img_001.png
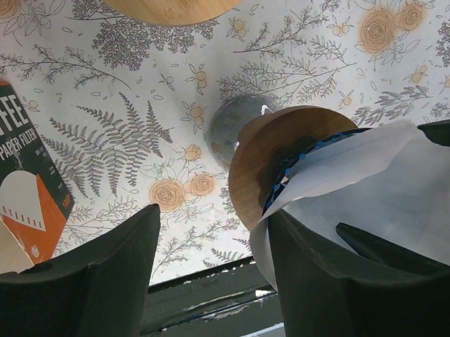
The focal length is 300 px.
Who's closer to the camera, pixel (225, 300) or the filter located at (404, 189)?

filter located at (404, 189)

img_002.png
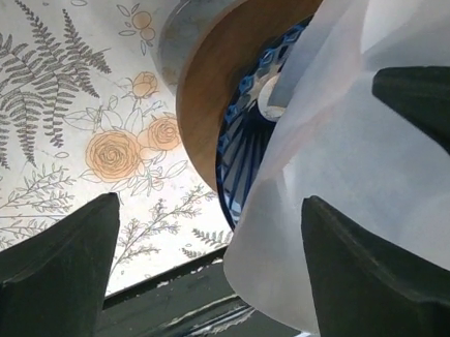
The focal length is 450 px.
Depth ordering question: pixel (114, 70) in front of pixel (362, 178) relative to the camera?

No.

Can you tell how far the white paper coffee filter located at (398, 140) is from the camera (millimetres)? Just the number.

152

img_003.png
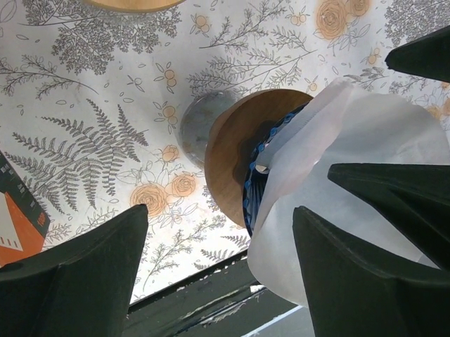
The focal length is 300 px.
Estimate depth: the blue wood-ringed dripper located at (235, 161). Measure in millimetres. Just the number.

194

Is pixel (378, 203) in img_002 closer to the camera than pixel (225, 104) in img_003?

Yes.

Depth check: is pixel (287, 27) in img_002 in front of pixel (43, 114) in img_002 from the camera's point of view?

Yes.

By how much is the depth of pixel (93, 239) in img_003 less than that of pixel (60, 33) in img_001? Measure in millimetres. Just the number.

172

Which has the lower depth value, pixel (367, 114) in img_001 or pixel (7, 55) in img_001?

pixel (7, 55) in img_001

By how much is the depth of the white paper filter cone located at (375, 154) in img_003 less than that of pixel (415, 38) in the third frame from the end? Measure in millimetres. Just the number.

195

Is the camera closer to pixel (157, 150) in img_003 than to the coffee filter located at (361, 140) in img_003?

No.

